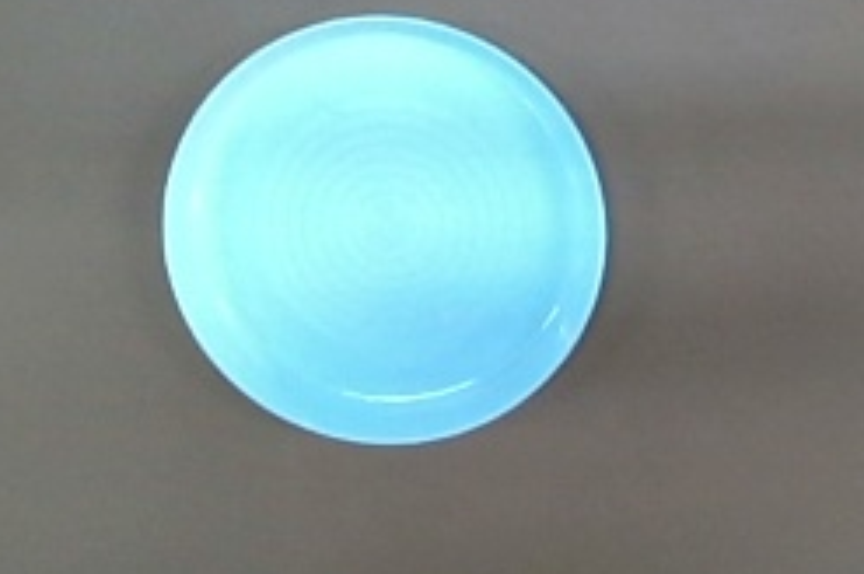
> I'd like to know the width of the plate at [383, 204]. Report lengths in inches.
I'd say 7.4 inches.
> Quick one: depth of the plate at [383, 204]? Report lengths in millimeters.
Somewhere near 584 millimeters.
